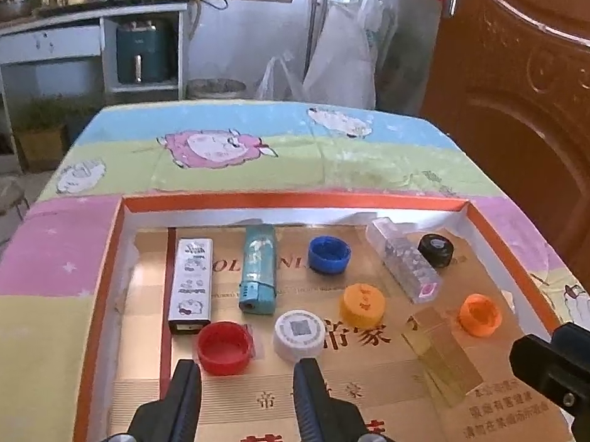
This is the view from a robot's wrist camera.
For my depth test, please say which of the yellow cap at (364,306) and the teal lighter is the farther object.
teal lighter

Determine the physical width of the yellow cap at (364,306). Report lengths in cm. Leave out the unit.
2.8

